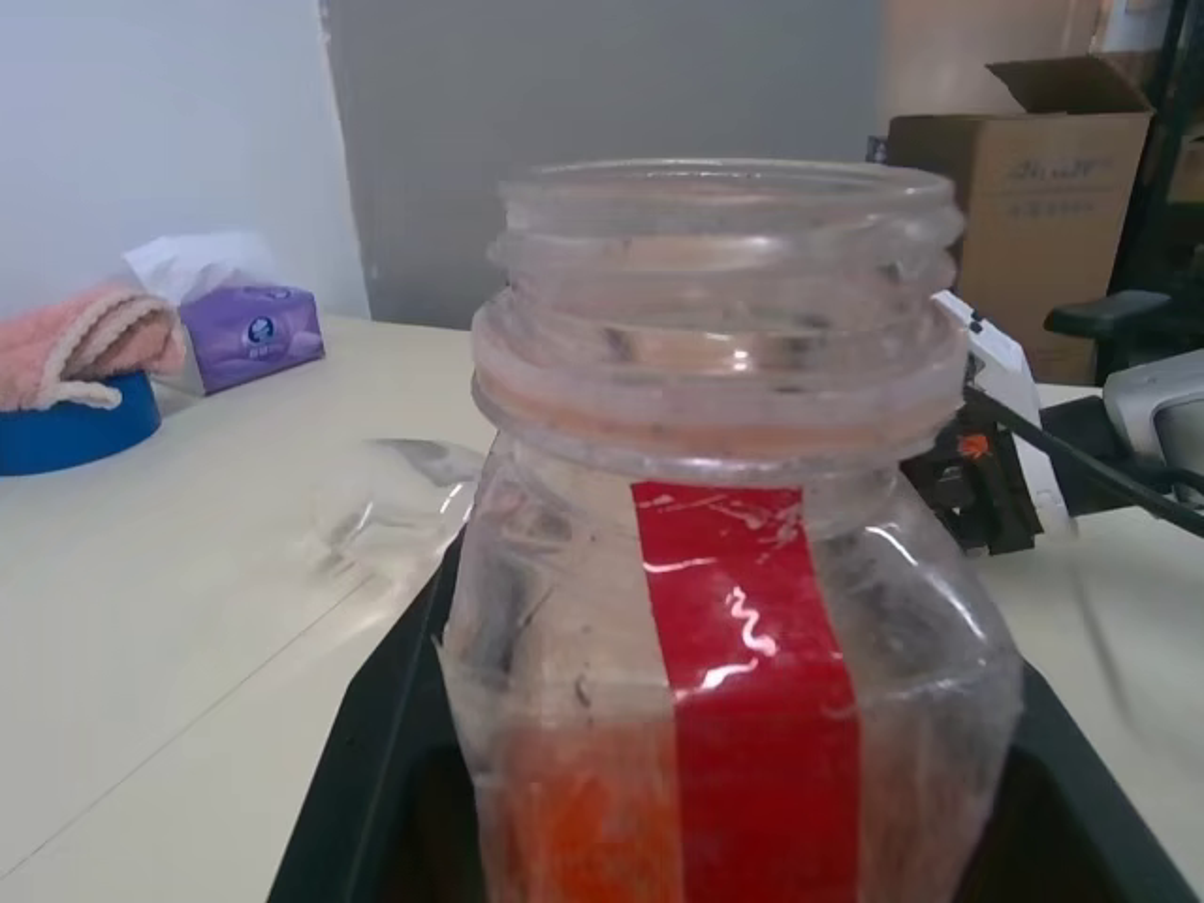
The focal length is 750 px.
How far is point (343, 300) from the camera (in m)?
0.88
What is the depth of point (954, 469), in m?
0.29
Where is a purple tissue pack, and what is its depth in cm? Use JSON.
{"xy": [249, 330], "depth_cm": 64.5}
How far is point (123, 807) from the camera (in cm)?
24.9
